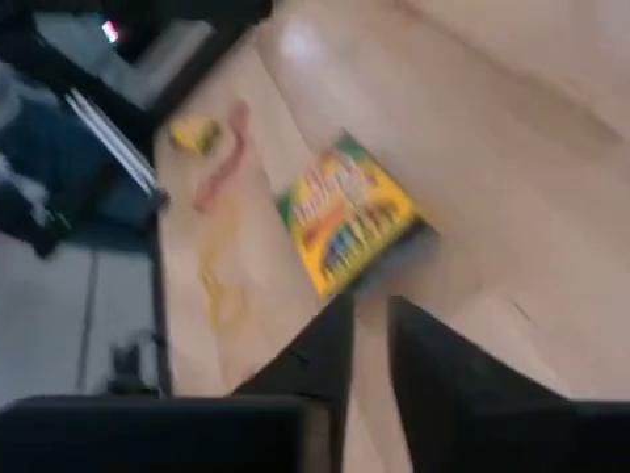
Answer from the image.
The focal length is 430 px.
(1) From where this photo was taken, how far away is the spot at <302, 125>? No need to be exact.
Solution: about 38 centimeters
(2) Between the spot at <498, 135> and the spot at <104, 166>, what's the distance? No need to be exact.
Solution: about 59 centimeters
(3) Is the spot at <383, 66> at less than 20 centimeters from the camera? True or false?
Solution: false
